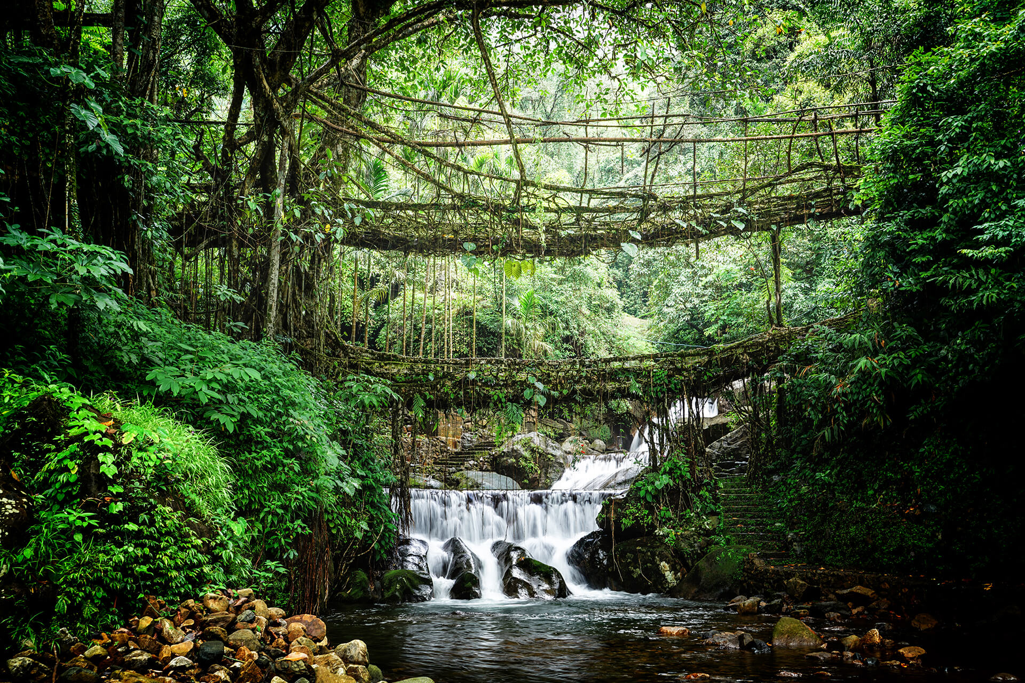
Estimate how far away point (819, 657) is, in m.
5.914
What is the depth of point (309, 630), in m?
4.820
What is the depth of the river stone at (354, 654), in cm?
486.7
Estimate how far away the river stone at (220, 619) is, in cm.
388.7
